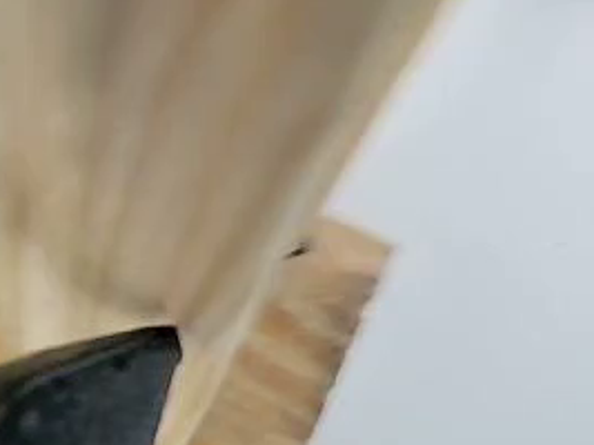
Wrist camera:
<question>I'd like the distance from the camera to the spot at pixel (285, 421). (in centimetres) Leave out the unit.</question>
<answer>20.8</answer>
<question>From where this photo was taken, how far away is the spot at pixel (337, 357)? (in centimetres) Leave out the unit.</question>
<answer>22.8</answer>
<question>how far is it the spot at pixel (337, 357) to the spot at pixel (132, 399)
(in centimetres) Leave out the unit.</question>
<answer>14.5</answer>
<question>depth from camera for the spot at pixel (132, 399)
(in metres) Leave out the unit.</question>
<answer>0.089</answer>
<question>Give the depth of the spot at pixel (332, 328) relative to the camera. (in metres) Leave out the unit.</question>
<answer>0.236</answer>
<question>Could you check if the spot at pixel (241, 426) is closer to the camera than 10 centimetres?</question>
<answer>No</answer>
